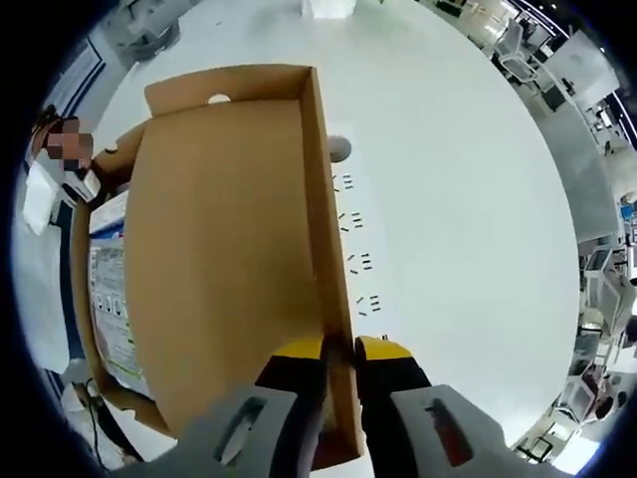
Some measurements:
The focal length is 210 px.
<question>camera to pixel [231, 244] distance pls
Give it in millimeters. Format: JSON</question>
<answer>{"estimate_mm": 136}</answer>
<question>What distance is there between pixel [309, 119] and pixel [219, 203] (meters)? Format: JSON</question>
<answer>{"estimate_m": 0.10}</answer>
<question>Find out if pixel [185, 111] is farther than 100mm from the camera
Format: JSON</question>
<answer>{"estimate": true}</answer>
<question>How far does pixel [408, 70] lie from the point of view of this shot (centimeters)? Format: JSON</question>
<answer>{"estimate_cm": 25}</answer>
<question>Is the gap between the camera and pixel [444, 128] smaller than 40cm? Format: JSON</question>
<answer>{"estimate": true}</answer>
